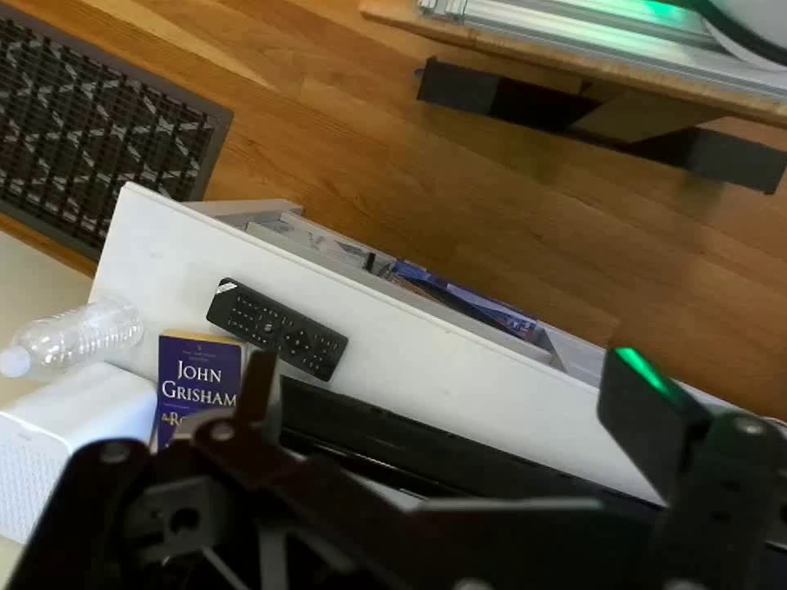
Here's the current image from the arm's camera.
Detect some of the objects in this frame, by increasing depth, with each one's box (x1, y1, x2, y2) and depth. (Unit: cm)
- black remote control: [207, 278, 348, 381], 68.7 cm
- blue paperback book: [156, 331, 243, 450], 71.4 cm

